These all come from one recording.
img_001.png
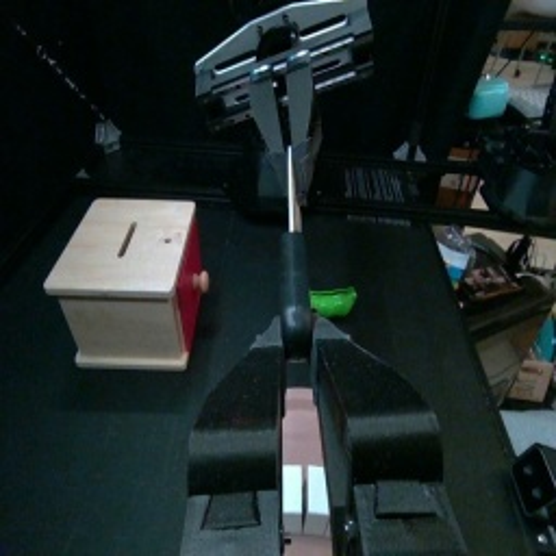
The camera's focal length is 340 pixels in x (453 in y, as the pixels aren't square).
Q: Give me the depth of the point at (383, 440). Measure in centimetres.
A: ~7.1 centimetres
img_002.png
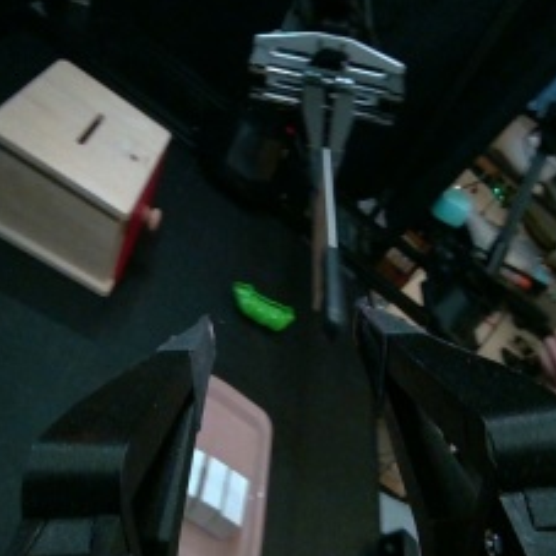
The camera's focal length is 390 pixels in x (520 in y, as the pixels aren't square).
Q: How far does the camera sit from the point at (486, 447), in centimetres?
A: ~7.3 centimetres
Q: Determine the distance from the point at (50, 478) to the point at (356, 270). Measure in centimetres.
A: ~74.4 centimetres
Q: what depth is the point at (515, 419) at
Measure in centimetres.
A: ~7.4 centimetres
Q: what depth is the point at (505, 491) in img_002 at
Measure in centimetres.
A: ~7.2 centimetres
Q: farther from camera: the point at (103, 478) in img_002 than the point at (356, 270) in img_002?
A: Nope
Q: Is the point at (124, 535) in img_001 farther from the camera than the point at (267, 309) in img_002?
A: Nope
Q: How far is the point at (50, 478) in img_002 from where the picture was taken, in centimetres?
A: ~6.8 centimetres
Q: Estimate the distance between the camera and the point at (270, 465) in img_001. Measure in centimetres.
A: ~7.0 centimetres
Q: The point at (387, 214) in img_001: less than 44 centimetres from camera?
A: Nope
